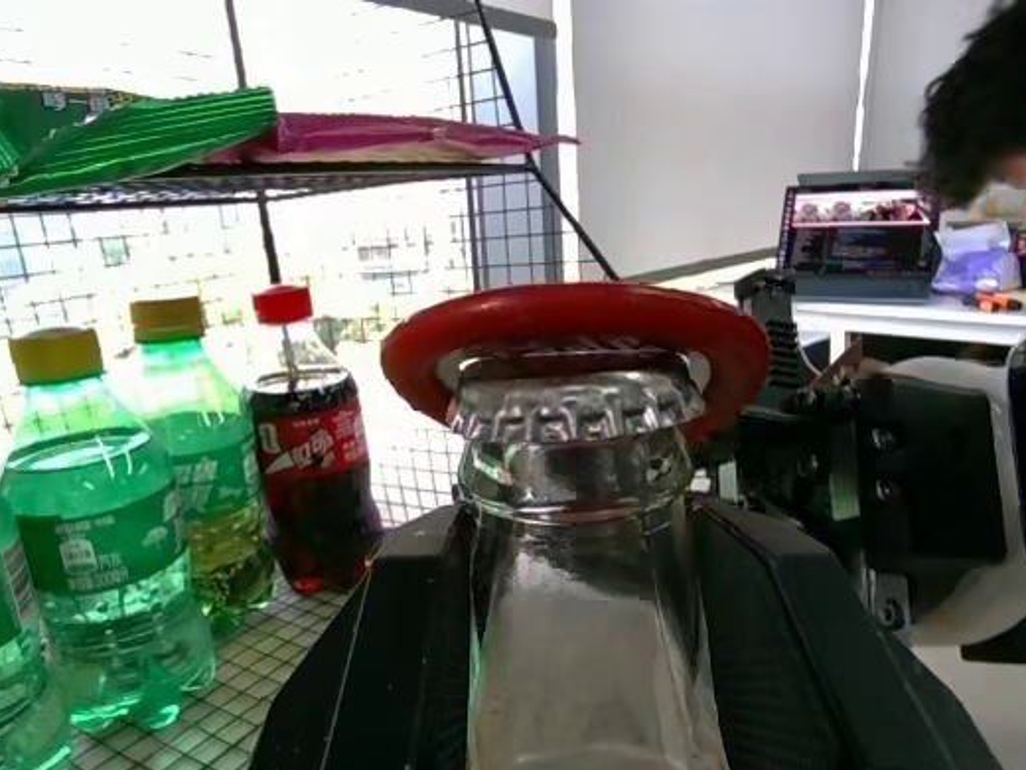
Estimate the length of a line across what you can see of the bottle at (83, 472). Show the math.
Physical span: about 16.7 cm
Opposite edges: (40, 331), (162, 725)
Span in pixels = sqrt((162 - 40)^2 + (725 - 331)^2) = 412 px
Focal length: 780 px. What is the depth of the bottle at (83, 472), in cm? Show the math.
Distance from the camera = focal length * physical span / span in pixels = 780 * 16.7 / 412 = 31.6 cm
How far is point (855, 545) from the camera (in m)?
0.152
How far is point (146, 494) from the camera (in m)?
0.307
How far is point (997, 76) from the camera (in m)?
0.859
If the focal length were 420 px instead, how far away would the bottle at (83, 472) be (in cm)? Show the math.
Distance from the camera = focal length * physical span / span in pixels = 420 * 16.7 / 412 = 17.0 cm
